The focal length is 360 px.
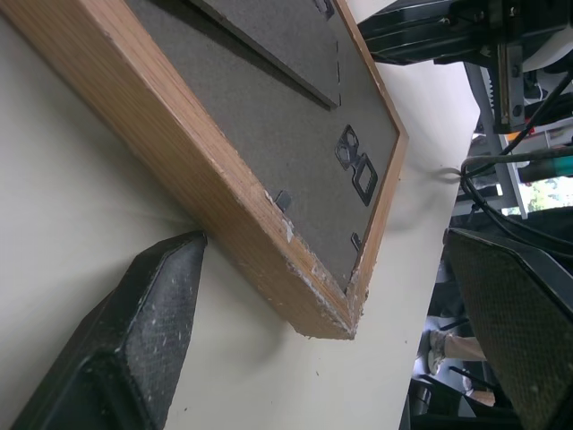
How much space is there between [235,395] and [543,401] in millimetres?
78

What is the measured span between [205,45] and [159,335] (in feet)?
0.238

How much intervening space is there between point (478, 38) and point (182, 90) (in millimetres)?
167

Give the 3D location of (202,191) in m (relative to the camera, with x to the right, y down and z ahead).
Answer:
(-0.021, -0.006, 0.088)

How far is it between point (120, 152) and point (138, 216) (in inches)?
0.67

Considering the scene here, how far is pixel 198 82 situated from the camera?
0.290ft

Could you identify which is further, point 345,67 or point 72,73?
point 345,67

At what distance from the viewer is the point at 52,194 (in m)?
0.080

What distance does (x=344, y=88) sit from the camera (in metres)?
0.158

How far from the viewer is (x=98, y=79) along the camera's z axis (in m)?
0.076

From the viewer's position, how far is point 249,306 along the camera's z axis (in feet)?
0.377

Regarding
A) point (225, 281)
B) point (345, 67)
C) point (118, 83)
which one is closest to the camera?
point (118, 83)

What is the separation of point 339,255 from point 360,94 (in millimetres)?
91

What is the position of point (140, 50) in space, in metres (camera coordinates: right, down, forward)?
(-0.030, -0.034, 0.071)

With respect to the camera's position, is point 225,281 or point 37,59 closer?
point 37,59

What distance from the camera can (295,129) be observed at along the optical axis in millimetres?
121

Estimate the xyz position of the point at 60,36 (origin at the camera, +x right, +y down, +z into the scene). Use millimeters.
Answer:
(-47, -37, 72)

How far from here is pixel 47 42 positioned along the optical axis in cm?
7.5

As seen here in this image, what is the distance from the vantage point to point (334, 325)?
10.7 cm

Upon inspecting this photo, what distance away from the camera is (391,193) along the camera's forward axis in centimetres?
18.1

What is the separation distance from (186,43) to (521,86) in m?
0.180

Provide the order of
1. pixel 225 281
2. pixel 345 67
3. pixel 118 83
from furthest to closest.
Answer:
pixel 345 67
pixel 225 281
pixel 118 83

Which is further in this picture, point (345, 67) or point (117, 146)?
point (345, 67)
